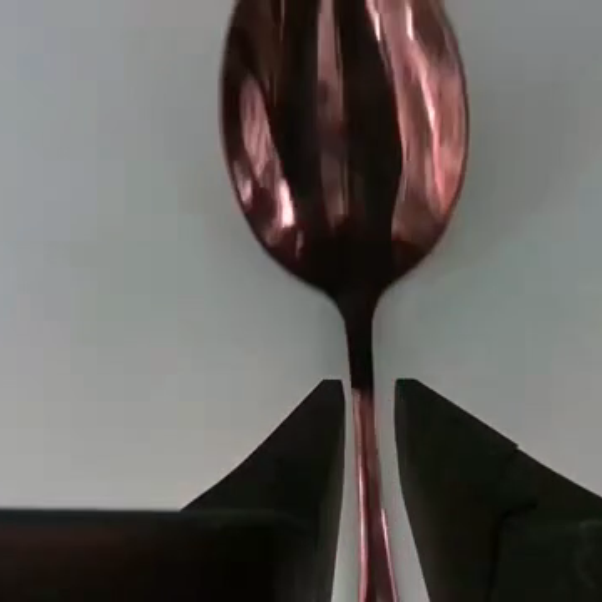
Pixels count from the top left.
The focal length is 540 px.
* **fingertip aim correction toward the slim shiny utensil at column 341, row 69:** 1 cm to the left, 6 cm up.
